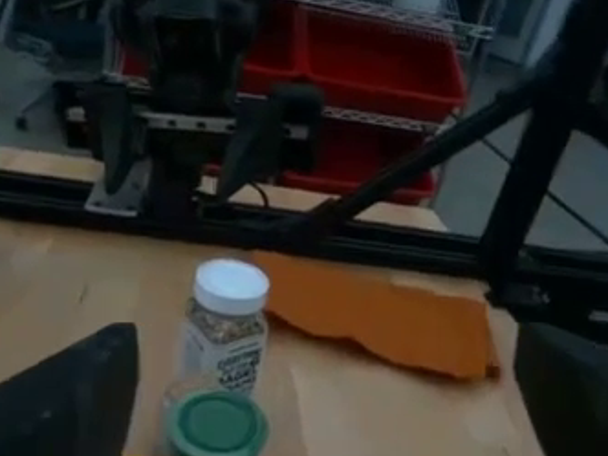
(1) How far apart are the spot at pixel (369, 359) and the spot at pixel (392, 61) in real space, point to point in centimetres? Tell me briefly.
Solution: Straight line: 175.3 cm.
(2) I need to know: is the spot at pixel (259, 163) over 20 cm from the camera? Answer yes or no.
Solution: yes
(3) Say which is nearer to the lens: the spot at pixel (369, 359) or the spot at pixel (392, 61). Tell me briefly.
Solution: The spot at pixel (369, 359), by the look of it.
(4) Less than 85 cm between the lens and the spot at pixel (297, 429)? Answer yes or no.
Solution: yes
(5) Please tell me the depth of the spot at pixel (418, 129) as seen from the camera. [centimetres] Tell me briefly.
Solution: Somewhere near 203.7 cm.
